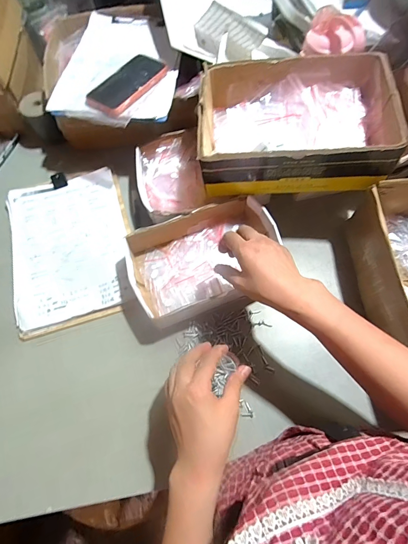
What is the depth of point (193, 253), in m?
0.510
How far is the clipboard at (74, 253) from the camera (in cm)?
58.4
